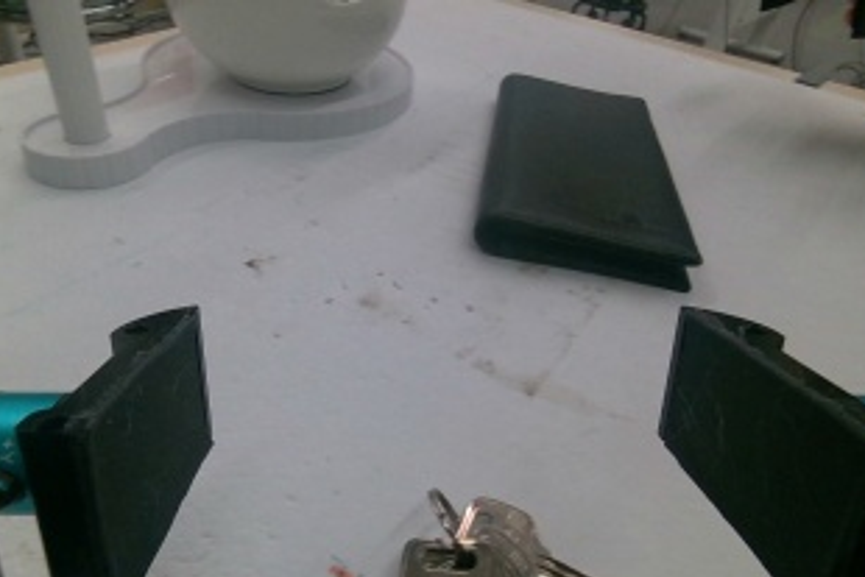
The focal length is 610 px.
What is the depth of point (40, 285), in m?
0.23
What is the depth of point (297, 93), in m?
0.34
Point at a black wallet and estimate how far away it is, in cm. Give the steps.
Location: (581, 204)
Edge pixels: (486, 161), (678, 198)
Apparent size = sqrt((678 - 486)^2 + (198 - 161)^2) = 196 px
Physical size: about 9.2 cm
Depth = focal length * physical size / apparent size = 610 * 9.2 / 196 = 28.6 cm
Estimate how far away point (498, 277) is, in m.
0.26
